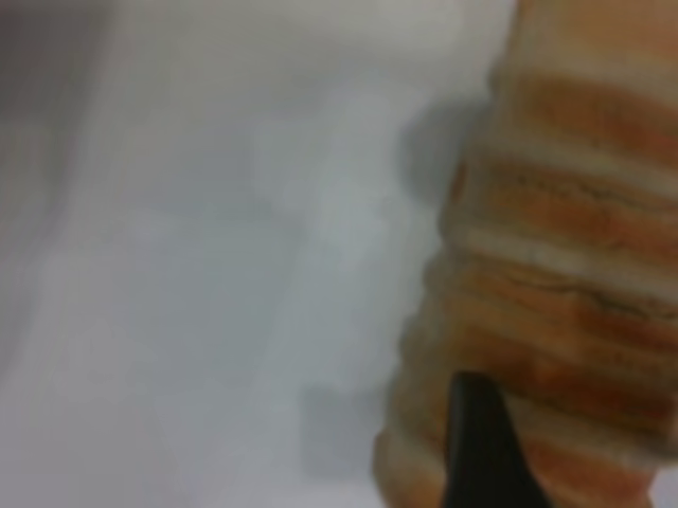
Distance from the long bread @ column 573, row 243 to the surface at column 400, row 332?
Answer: 5.8 centimeters.
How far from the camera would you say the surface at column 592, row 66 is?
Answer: 13.3 centimeters.
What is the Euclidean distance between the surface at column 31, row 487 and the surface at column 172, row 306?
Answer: 6.5 centimeters.
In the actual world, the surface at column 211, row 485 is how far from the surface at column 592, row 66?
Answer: 14.1 centimeters.
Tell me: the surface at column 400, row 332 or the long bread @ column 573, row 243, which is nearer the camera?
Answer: The long bread @ column 573, row 243.
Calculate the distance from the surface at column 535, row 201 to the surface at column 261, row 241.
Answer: 7.6 centimeters.
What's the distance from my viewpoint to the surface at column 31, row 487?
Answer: 18.3 centimeters.
